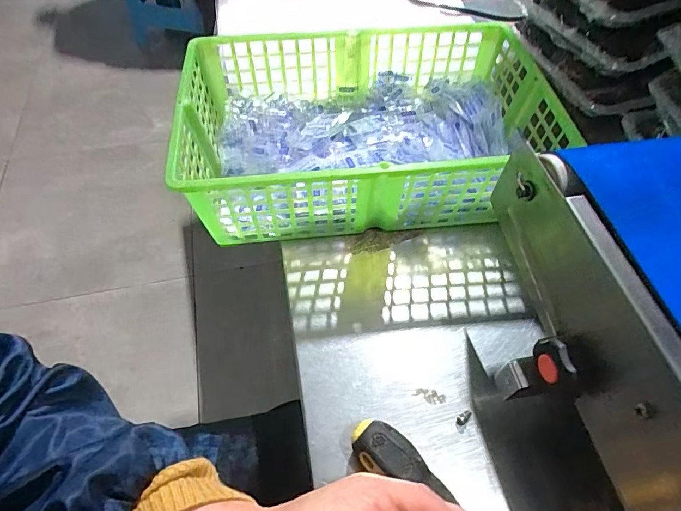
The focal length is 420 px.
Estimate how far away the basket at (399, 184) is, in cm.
44.0
